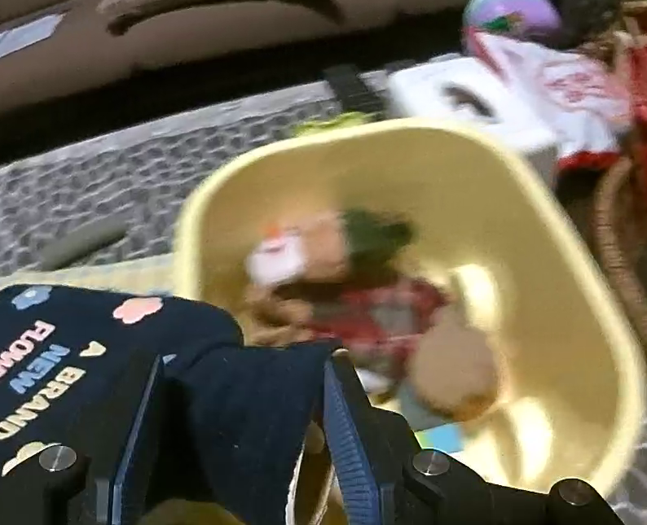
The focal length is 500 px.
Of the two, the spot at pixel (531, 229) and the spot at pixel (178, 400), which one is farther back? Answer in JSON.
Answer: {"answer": "spot at pixel (531, 229)"}
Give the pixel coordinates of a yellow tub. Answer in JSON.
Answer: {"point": [550, 291]}
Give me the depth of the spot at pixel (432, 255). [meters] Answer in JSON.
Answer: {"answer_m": 0.378}
